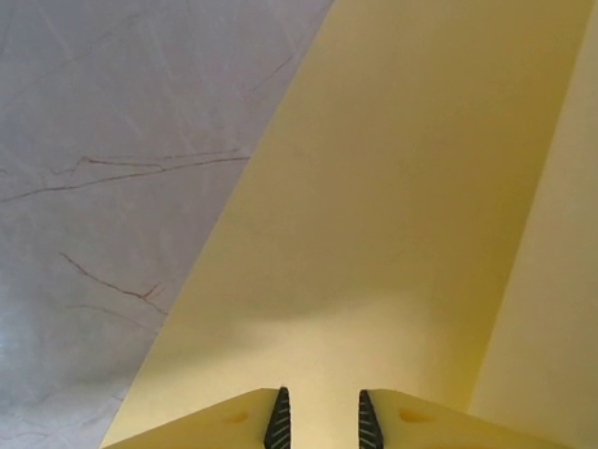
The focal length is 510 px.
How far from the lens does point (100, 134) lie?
84 mm

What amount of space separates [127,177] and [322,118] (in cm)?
3.7

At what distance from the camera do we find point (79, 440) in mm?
101

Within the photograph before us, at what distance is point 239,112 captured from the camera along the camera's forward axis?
0.298 ft

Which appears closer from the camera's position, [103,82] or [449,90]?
[103,82]

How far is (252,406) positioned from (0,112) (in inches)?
2.35

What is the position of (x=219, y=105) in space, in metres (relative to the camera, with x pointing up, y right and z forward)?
(0.021, -0.014, 0.089)

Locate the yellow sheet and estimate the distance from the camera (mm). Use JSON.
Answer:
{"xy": [432, 208], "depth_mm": 111}

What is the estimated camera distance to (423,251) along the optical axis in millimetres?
114

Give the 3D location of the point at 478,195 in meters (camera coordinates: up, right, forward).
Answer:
(0.007, 0.041, 0.114)

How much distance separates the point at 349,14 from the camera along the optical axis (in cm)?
9.1

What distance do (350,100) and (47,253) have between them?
61 millimetres

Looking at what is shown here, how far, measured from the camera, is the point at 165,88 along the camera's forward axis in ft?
0.28

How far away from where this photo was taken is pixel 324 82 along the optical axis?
9.4cm

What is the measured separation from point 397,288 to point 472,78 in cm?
4.8

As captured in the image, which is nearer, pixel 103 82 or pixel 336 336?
pixel 103 82

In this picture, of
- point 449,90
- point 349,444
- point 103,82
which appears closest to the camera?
point 103,82

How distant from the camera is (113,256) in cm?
9.2
